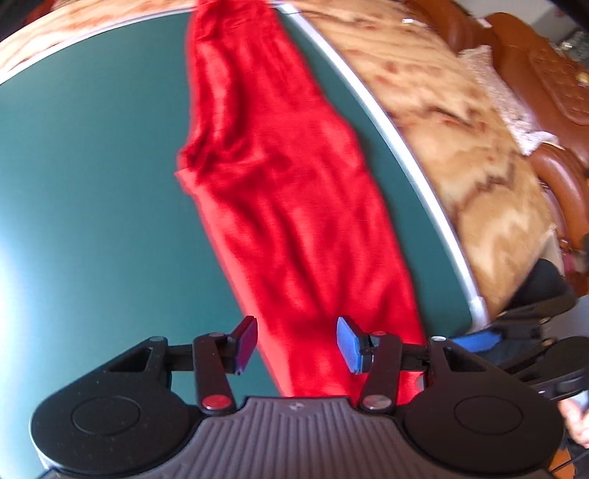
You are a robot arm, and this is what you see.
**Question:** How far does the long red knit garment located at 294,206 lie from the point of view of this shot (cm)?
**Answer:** 22.1

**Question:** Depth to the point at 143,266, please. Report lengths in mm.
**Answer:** 180

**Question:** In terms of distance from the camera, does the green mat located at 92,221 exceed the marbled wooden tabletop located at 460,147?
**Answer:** no

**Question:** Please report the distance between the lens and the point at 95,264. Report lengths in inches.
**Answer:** 6.5

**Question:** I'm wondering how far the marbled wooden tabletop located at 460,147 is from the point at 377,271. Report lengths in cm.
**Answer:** 31.3

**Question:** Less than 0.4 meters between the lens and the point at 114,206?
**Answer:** yes

